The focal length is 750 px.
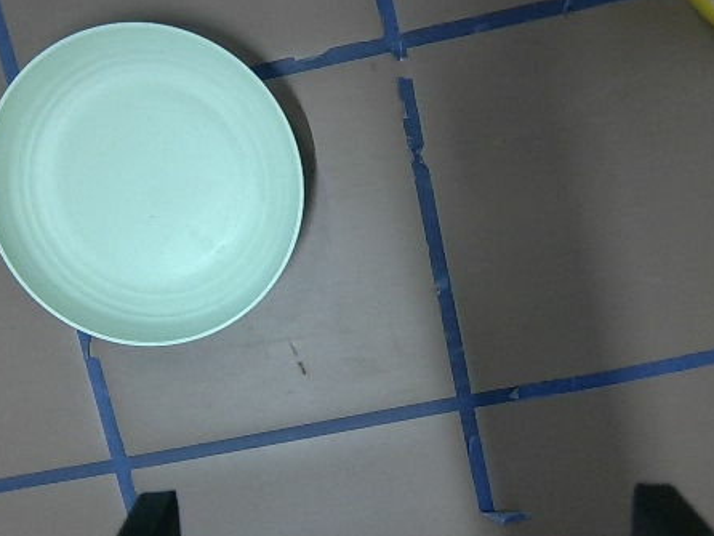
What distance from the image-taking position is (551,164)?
467 mm

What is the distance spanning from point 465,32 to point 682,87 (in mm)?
137

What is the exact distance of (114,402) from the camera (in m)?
0.522

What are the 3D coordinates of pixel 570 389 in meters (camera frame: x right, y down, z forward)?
(0.143, 0.081, 0.506)

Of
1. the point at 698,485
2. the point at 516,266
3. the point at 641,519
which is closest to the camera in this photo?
the point at 641,519

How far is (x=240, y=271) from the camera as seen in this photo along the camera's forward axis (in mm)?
479

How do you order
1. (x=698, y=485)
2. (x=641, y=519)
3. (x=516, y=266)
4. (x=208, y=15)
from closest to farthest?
(x=641, y=519) → (x=208, y=15) → (x=516, y=266) → (x=698, y=485)

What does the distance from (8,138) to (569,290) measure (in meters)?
0.367

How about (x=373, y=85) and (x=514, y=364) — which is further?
(x=514, y=364)

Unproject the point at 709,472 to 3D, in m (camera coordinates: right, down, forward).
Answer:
(0.242, 0.141, 0.521)

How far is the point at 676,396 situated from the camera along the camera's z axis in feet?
1.660

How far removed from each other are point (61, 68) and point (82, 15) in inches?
1.39

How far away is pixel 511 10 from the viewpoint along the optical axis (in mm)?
444

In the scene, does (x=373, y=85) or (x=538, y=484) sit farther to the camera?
(x=538, y=484)

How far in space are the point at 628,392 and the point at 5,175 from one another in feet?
1.400

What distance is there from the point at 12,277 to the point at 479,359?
0.318m

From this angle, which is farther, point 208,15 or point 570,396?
point 570,396

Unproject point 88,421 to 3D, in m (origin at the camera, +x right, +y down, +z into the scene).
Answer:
(-0.188, 0.108, 0.528)

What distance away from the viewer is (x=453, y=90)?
458mm

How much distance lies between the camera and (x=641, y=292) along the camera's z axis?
0.488 m

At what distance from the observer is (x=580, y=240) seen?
1.575 feet

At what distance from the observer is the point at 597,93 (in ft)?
1.492

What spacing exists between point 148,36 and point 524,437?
357 millimetres
